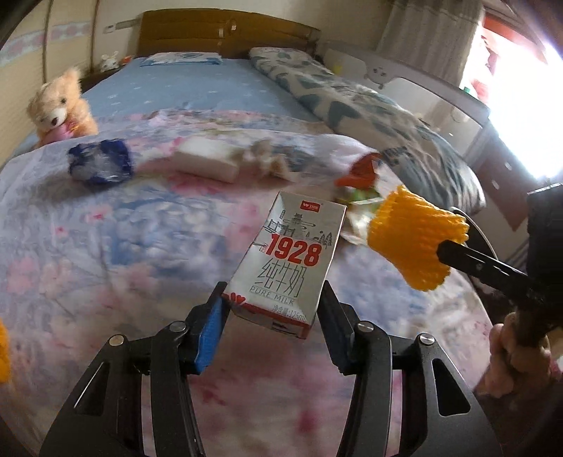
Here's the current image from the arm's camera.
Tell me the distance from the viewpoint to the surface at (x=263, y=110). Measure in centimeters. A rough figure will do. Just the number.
67
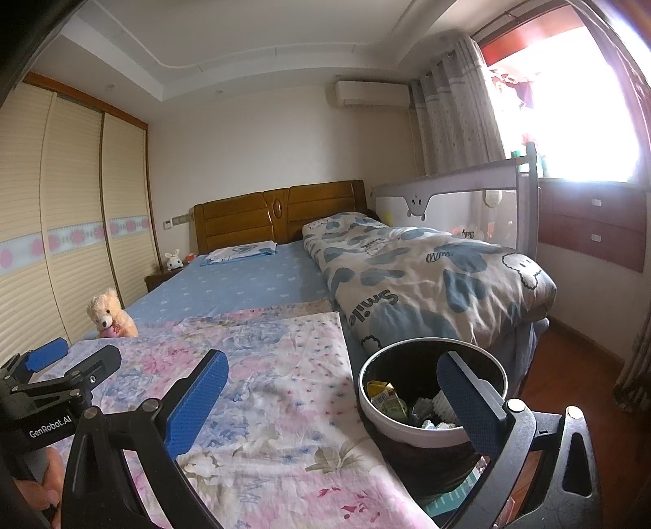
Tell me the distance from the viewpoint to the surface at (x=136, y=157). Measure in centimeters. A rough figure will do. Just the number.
183
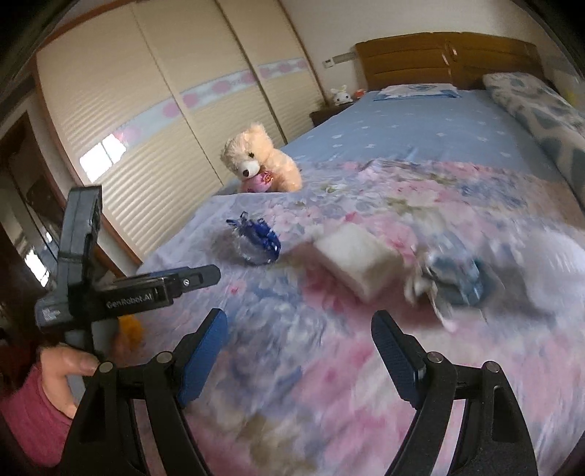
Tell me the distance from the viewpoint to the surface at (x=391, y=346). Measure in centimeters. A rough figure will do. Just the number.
9
